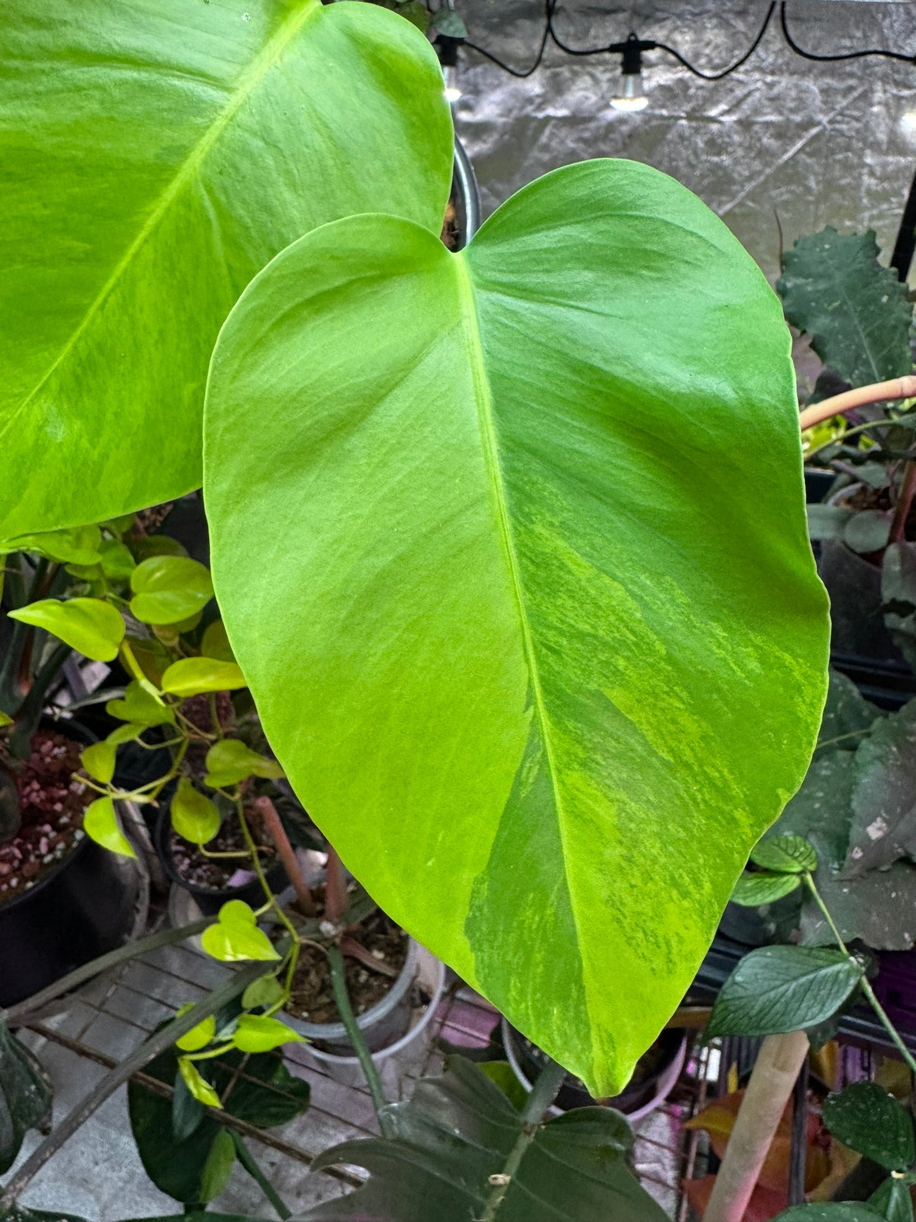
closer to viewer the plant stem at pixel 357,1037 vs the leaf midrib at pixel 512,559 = the leaf midrib
